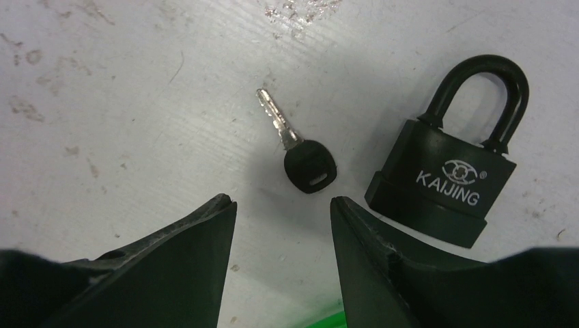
Query: If something were placed exactly halfway between the black KAIJING padlock at column 440, row 185 and the black-headed key at column 308, row 167, would it appear to the left of the black KAIJING padlock at column 440, row 185?
Result: Yes
Query: Is the black KAIJING padlock at column 440, row 185's center x pixel coordinate greater than the black-headed key at column 308, row 167's?
Result: Yes
